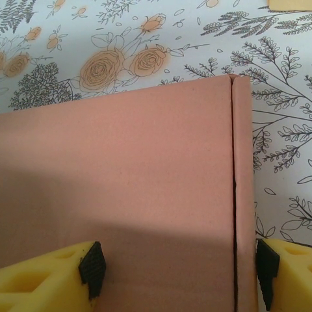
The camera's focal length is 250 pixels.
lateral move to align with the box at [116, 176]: 2.6 cm left
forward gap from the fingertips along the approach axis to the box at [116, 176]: 2.3 cm
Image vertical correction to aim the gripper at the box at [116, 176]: up
